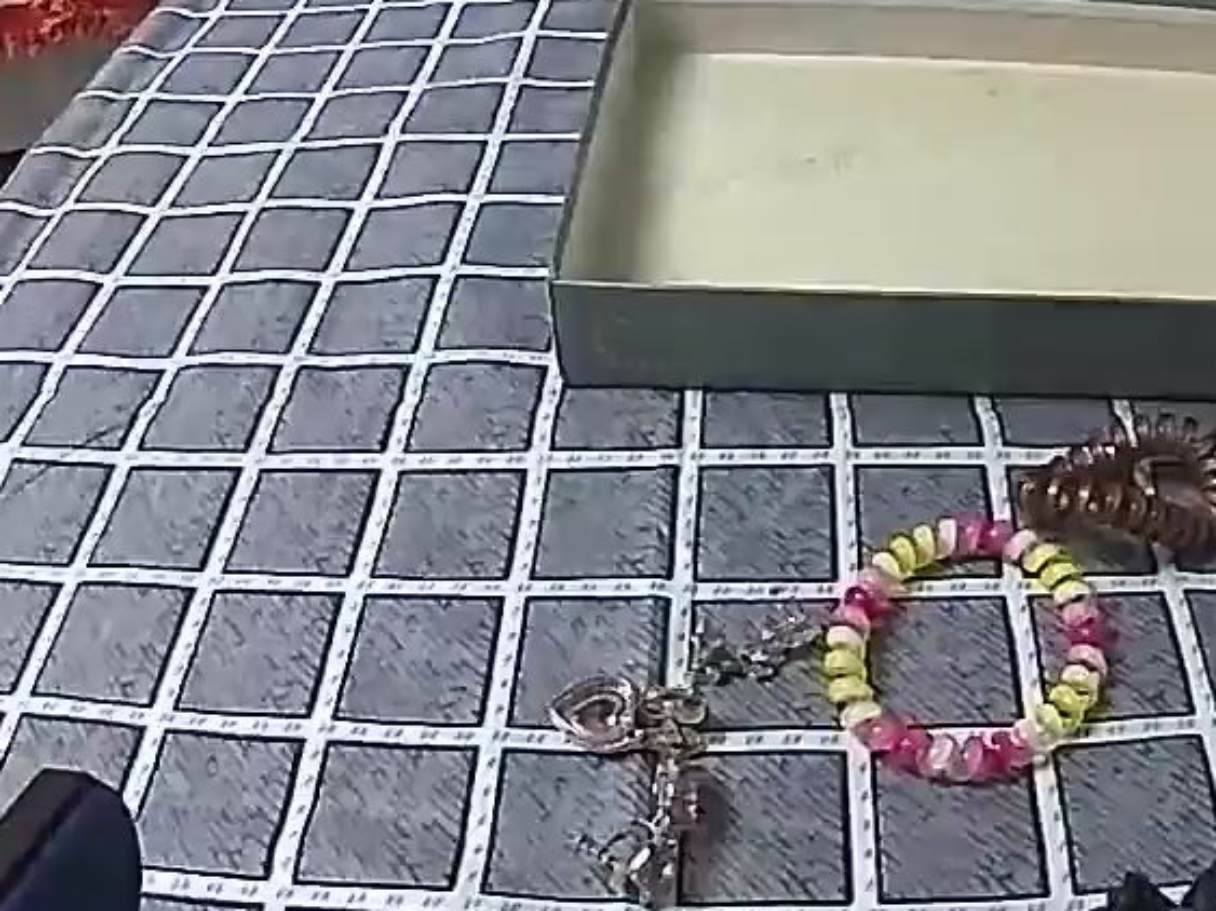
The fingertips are 4.9in off the table.
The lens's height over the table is 9.3in.
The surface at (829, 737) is 0.0in above the table.
